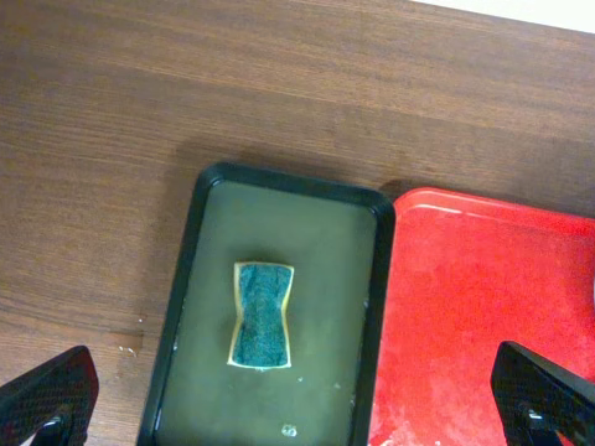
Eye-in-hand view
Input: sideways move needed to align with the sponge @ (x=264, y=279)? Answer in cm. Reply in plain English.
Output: Measured left/right from the fingertips, the sponge sits 3.0 centimeters to the left.
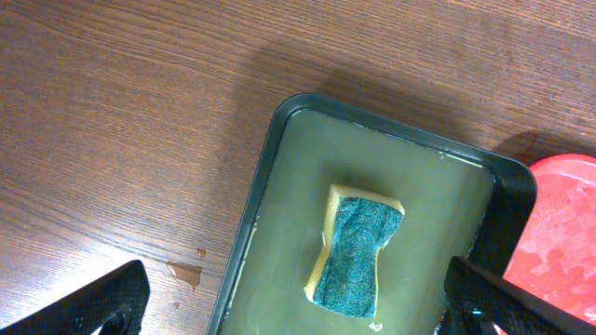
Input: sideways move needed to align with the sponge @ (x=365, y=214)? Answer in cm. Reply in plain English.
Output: Measured left/right from the fingertips, the sponge sits 4.8 centimeters to the right.
